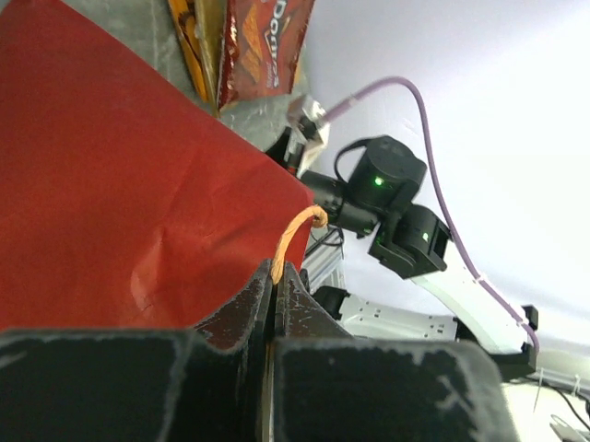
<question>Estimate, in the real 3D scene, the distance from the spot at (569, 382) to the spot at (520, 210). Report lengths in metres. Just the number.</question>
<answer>0.387</answer>
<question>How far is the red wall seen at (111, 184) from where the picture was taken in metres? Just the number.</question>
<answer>0.207</answer>
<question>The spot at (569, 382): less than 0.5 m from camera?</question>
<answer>no</answer>
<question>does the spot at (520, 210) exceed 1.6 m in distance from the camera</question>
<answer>no</answer>
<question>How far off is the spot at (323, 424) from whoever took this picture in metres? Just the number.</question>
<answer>0.029</answer>
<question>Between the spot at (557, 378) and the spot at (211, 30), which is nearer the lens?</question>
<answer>spot at (211, 30)</answer>
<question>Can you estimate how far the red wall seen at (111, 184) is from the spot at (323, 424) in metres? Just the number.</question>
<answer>0.212</answer>
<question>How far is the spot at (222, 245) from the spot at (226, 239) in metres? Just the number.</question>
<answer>0.004</answer>
